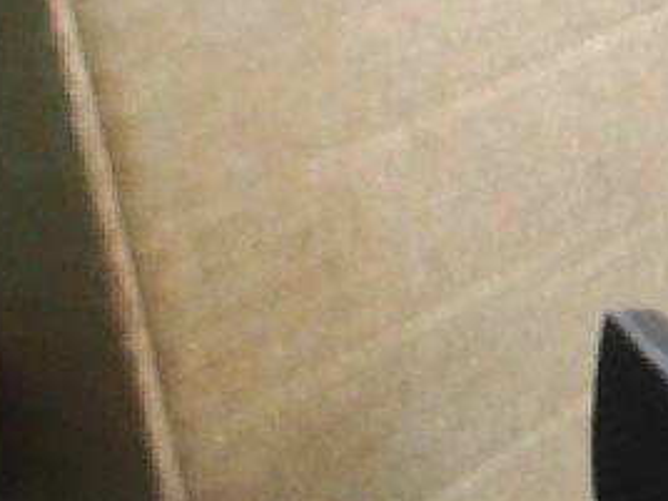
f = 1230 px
Prompt: Roughly how far is pixel (x=262, y=392) from pixel (x=616, y=337) in the actual scene? (Unit: millimetres)
Response: 33

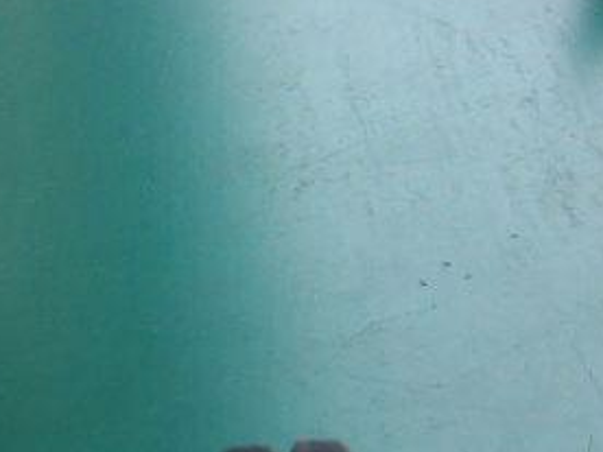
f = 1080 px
Prompt: Roughly how far is pixel (x=125, y=448) from pixel (x=444, y=431) in the actual scene? (Unit: millimetres)
Response: 102

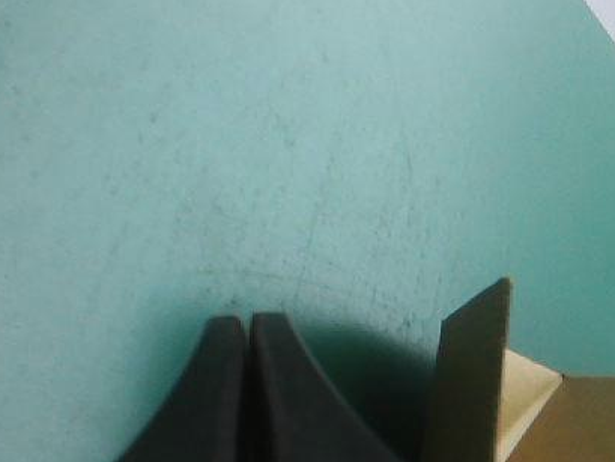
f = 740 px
Prompt: Roughly how far is pixel (x=319, y=437) from pixel (x=103, y=258) in the actual scene? (Unit: millimetres)
Response: 187

